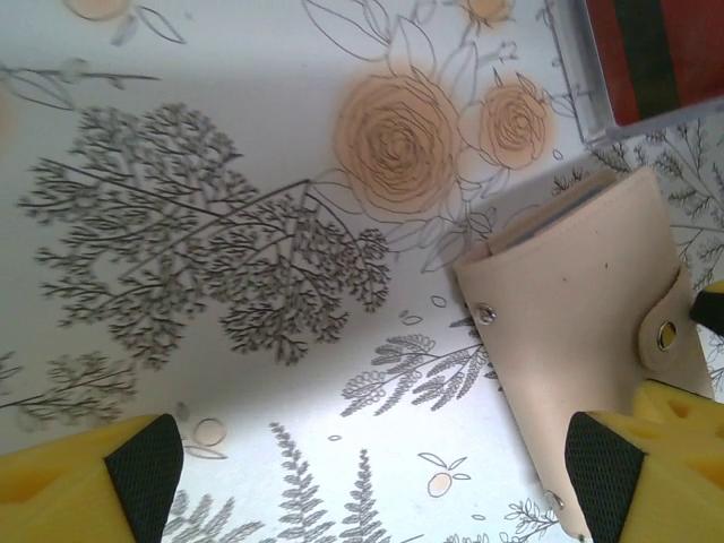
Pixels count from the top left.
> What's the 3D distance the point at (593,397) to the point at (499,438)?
roughly 3.2 cm
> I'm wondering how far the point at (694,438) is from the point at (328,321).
roughly 8.1 cm
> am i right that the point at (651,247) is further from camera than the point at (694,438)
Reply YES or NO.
YES
